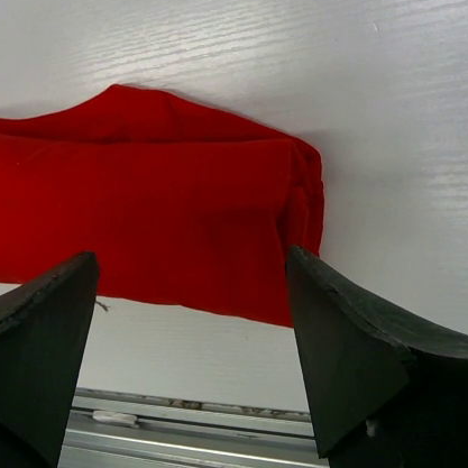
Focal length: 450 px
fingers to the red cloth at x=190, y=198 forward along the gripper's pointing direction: 4.4 centimeters
